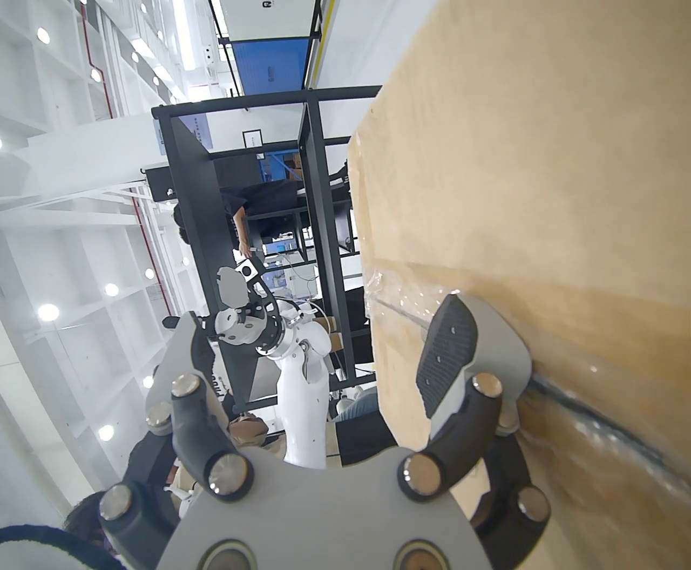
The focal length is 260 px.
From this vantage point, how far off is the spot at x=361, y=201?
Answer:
Maybe 19.3 cm.
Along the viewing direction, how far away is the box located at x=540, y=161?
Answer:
Close to 5.7 cm.
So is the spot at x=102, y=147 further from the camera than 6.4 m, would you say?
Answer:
Nope
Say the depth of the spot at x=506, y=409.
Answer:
Estimated at 7.5 cm.
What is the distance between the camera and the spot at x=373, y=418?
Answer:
88.4 cm or so.
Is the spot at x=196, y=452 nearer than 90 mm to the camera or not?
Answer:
Yep
